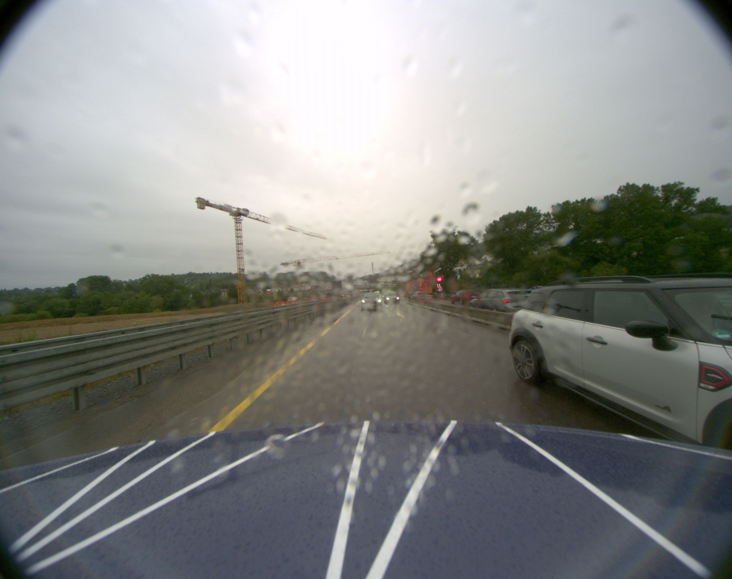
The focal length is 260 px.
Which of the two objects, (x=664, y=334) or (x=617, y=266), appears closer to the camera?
(x=664, y=334)

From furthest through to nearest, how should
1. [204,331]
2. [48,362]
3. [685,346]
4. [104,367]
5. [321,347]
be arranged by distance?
[321,347], [204,331], [104,367], [48,362], [685,346]

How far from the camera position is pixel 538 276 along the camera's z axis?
67.9m

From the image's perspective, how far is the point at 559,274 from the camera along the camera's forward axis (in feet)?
200

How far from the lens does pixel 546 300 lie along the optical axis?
12.5 feet

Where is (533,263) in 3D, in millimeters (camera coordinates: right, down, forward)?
(42463, -7464, 65644)

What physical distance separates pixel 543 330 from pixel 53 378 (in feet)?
22.0

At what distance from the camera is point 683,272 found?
2192 inches

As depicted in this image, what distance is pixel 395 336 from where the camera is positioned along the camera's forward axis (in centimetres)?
940

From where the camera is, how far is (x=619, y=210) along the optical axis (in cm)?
5853

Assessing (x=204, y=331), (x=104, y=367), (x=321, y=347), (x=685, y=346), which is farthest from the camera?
(x=321, y=347)

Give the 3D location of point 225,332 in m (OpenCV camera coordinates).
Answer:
(-4.03, 1.14, 7.31)

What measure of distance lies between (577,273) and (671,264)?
628 inches

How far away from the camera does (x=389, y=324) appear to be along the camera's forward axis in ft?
41.2

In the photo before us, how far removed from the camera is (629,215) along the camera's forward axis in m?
58.6

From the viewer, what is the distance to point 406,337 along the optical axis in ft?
29.7

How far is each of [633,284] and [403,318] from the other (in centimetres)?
6518

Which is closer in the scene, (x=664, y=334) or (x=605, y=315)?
(x=664, y=334)

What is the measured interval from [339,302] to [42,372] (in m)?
24.9

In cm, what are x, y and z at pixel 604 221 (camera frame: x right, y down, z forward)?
(5828, -1733, 6322)

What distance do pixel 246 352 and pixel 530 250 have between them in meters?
80.1

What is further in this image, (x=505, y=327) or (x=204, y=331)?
(x=204, y=331)

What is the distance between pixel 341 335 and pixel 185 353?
523cm
